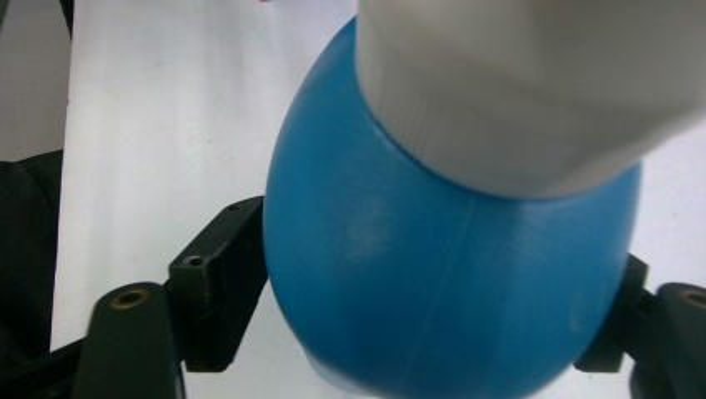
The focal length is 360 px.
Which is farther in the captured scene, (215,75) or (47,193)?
(47,193)

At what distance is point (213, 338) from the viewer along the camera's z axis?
71 millimetres

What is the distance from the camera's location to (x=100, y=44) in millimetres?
264

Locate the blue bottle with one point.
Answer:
[433,275]

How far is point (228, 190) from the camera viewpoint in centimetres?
22.0

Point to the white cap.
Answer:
(535, 85)

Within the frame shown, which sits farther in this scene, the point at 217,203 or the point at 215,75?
the point at 215,75

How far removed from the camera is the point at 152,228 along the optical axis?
0.681ft

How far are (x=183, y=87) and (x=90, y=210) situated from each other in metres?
0.101

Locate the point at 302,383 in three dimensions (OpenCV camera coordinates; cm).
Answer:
(-2.4, 9.1, 17.8)

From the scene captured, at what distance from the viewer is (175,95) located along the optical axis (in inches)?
9.77

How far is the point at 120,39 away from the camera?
0.877 ft

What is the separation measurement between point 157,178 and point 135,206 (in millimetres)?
21

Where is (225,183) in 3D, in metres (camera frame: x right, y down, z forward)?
(-0.077, -0.010, 0.222)

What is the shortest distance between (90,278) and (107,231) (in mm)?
27

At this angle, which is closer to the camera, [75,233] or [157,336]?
[157,336]

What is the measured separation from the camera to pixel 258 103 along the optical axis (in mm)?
249

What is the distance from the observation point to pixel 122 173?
0.221 meters

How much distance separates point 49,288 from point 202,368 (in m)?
0.327
